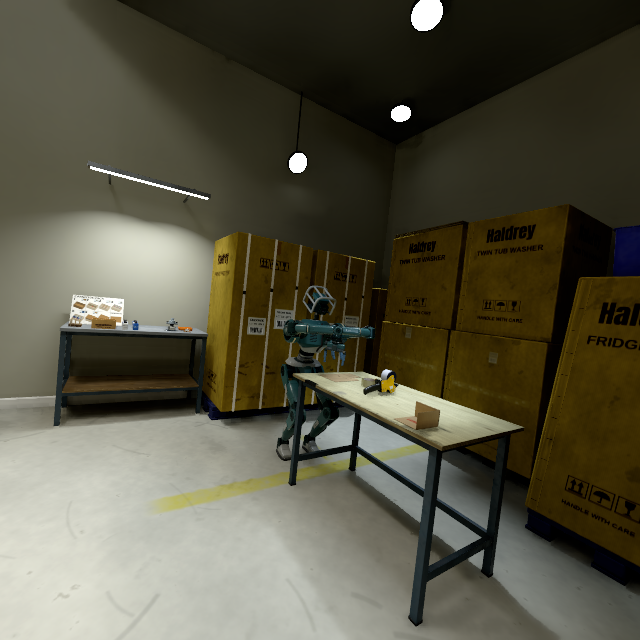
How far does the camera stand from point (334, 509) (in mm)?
1986

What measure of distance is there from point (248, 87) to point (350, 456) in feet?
13.971

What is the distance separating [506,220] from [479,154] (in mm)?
1869

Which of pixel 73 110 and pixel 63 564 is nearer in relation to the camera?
pixel 63 564

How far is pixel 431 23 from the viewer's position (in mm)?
2786

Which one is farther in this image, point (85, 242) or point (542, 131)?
point (542, 131)

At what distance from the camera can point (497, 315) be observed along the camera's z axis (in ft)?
8.796

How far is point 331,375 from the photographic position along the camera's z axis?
2.269 meters

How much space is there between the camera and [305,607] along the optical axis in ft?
4.331

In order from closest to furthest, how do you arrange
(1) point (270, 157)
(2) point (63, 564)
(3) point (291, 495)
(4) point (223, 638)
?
(4) point (223, 638), (2) point (63, 564), (3) point (291, 495), (1) point (270, 157)

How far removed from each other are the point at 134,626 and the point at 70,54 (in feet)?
14.242

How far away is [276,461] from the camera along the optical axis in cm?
251.2

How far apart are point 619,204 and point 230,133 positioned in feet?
13.206

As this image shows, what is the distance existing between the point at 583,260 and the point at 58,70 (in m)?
4.824

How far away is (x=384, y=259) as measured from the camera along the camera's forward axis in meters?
5.293

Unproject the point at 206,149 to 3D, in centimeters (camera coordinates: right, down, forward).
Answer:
(-130.4, -195.9, 369.4)

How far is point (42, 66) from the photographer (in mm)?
2893

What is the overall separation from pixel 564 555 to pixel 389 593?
1119 mm

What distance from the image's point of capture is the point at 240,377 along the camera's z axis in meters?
3.133

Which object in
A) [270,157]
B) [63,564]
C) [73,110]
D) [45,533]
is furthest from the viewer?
[270,157]

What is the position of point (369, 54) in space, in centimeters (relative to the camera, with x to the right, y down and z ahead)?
(53.4, -286.3, 346.8)

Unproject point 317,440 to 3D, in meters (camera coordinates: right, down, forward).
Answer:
(-0.023, 1.121, 2.990)

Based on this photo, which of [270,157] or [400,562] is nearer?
[400,562]
